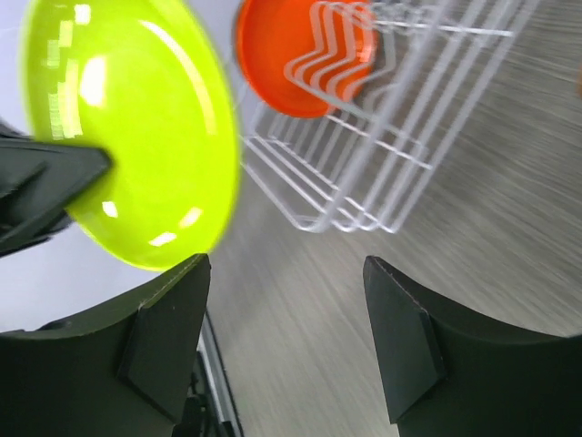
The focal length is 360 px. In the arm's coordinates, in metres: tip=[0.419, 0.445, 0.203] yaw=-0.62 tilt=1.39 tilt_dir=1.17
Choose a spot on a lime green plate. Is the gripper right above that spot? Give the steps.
Lime green plate: at (128, 128)
Going straight down, the gripper lands at: (478, 308)
Offset right in the image: about -0.065 m
Offset up in the image: about 0.078 m
Image right, in the arm's axes = (cos(yaw), sin(yaw)) = (cos(-0.62), sin(-0.62)) = (0.814, -0.581)
Image up, in the arm's axes = (-sin(yaw), cos(yaw)) = (0.581, 0.814)
Move = offset right * image right + offset up * image up = -0.065 * (0.814, -0.581) + 0.078 * (0.581, 0.814) = (-0.008, 0.101) m
Target = tip + move = (0.419, 0.445) + (-0.008, 0.101) = (0.411, 0.546) m
Length of the move = sqrt((-0.008)^2 + 0.101^2) = 0.101 m
Lined up (within 0.02 m)? 0.101 >= 0.02, so no
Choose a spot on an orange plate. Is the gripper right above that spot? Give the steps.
Orange plate: at (300, 50)
Going straight down, the gripper lands at: (478, 308)
Offset right in the image: about -0.093 m
Offset up in the image: about 0.269 m
Image right, in the arm's axes = (cos(yaw), sin(yaw)) = (cos(-0.62), sin(-0.62)) = (0.814, -0.581)
Image up, in the arm's axes = (-sin(yaw), cos(yaw)) = (0.581, 0.814)
Move = offset right * image right + offset up * image up = -0.093 * (0.814, -0.581) + 0.269 * (0.581, 0.814) = (0.081, 0.273) m
Target = tip + move = (0.419, 0.445) + (0.081, 0.273) = (0.500, 0.718) m
Length of the move = sqrt(0.081^2 + 0.273^2) = 0.285 m
Lined up (within 0.02 m)? 0.285 >= 0.02, so no
